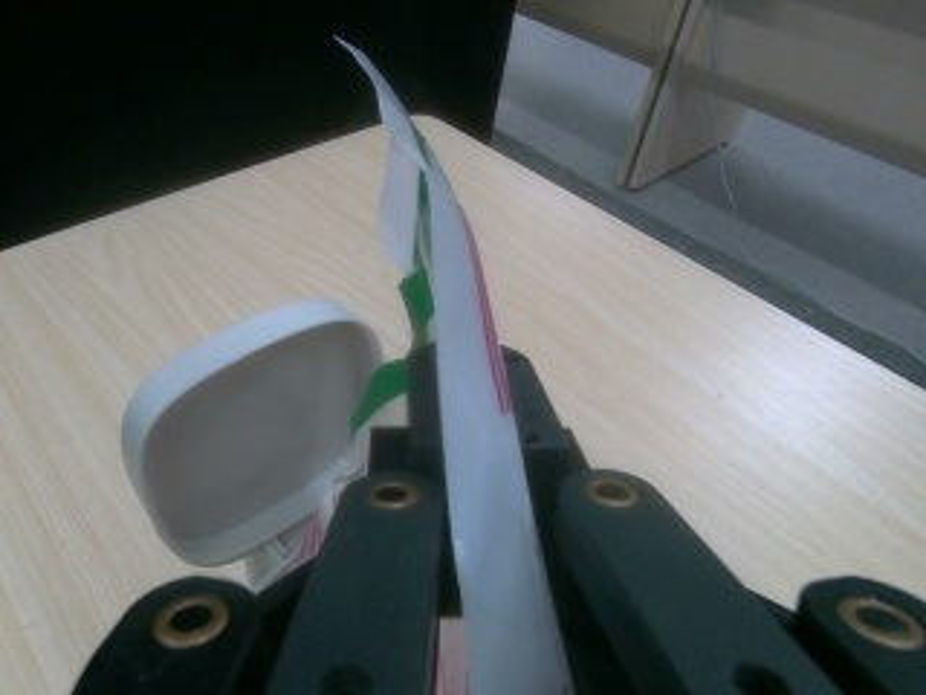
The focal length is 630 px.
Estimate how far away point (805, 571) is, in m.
0.315
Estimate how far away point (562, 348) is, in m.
0.416
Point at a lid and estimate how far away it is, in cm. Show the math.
Pixel: (235, 415)
Edges: (141, 497), (380, 354)
Size in the image = sqrt((380 - 141)**2 + (497 - 354)**2) = 279 px
True size ~ 7.2 cm
Depth = focal length * true size / size in the image = 630 * 7.2 / 279 = 16.3 cm
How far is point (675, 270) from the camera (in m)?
0.487
